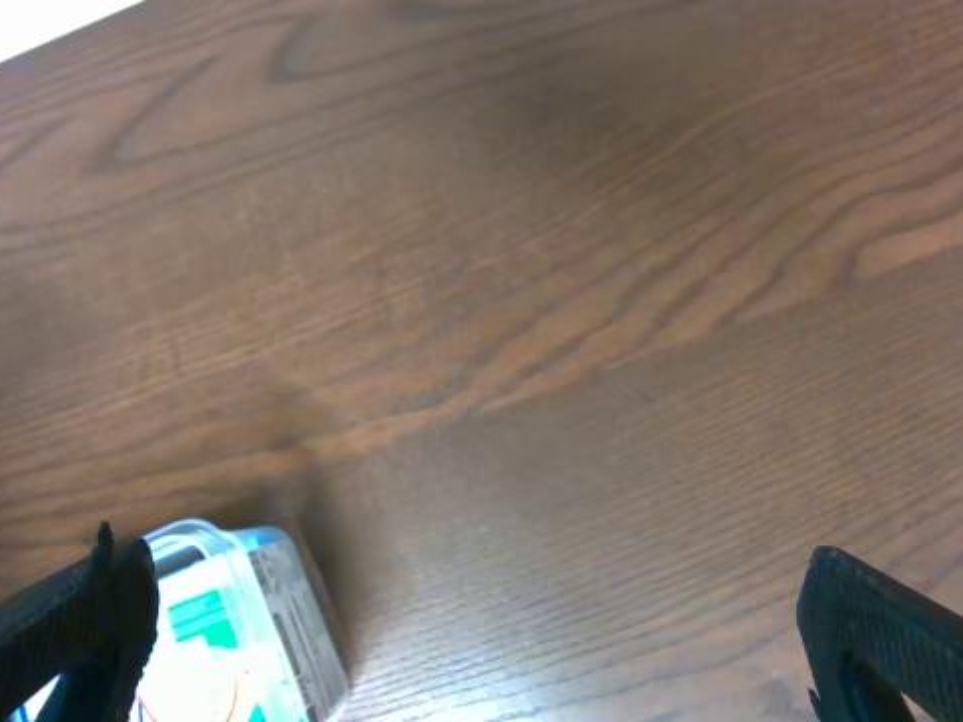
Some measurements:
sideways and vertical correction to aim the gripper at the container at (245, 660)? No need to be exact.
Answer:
11 centimetres left; 19 centimetres down
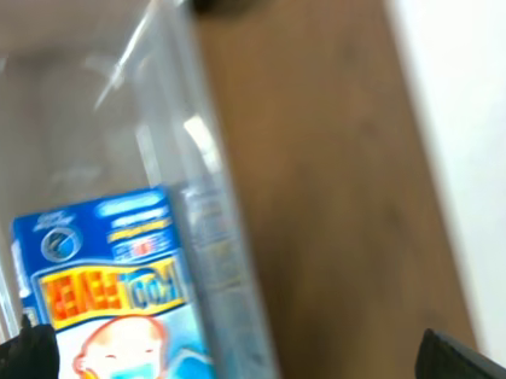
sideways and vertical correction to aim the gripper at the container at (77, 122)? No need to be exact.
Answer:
12 centimetres left; 1 centimetre up
